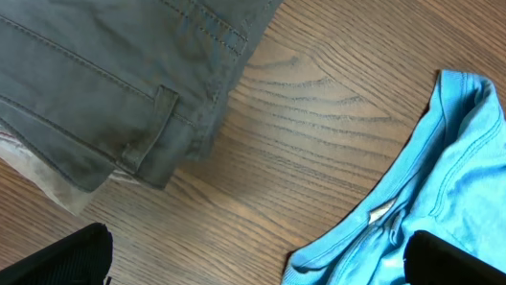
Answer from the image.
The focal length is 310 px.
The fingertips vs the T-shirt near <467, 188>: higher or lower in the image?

The fingertips are lower in the image.

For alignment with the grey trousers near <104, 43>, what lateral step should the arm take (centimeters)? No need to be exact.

8 cm to the left, roughly.

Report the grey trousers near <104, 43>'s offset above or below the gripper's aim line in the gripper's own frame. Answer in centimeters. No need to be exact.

The gripper should go 4 cm up.

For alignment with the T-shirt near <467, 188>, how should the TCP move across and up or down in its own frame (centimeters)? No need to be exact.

Shift 17 cm to the right and 8 cm down.

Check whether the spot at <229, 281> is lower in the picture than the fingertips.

Yes.

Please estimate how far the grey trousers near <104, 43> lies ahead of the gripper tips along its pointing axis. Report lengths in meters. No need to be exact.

About 0.09 m.

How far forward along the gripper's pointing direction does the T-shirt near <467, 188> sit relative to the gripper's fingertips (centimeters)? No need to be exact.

About 14 cm.

